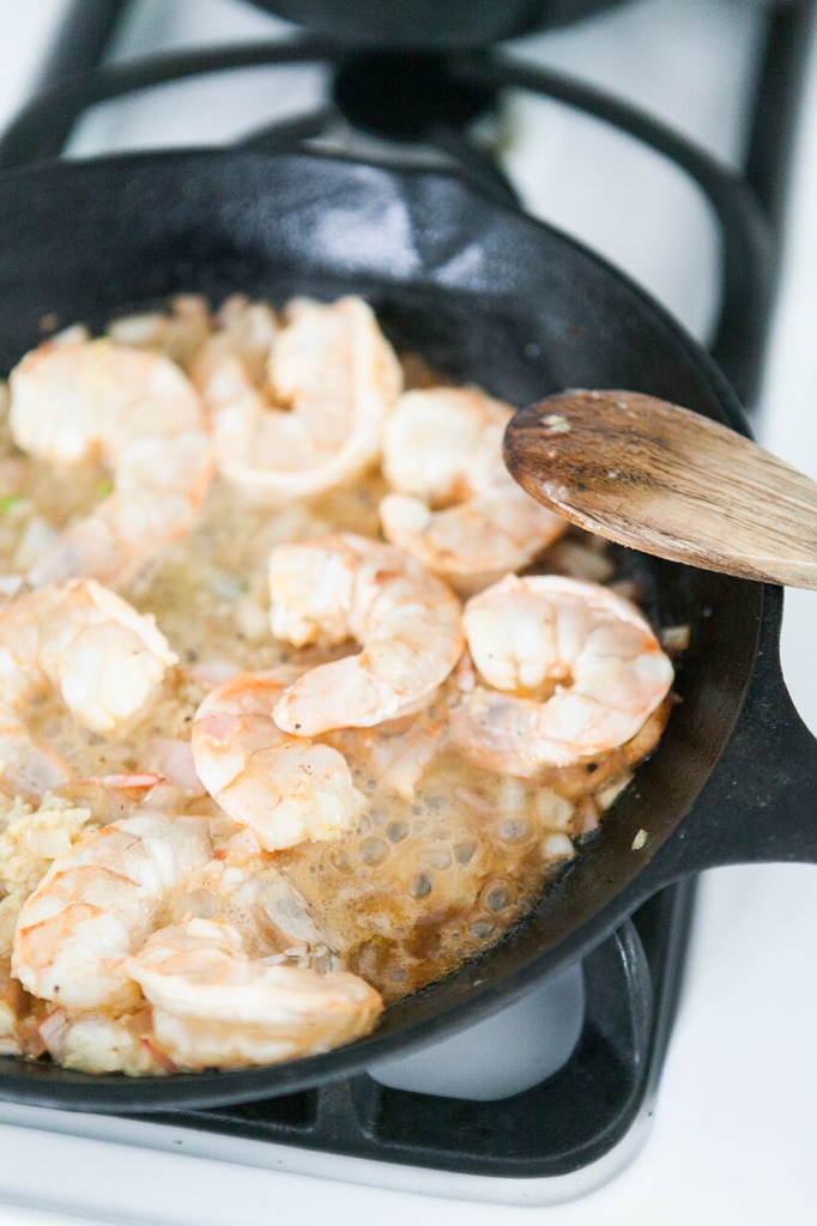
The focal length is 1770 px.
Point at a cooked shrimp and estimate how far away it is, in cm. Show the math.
Location: (243, 1002)
Endpoints: (128, 972), (370, 1026)
Size in pixels = √((370 - 128)² + (1026 - 972)²) = 248 px
Actual size ≈ 5.8 cm
Distance = focal length × actual size / size in pixels = 1770 × 5.8 / 248 = 41.4 cm
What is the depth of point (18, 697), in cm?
48.9
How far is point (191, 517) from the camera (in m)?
0.533
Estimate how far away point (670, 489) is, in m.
0.469
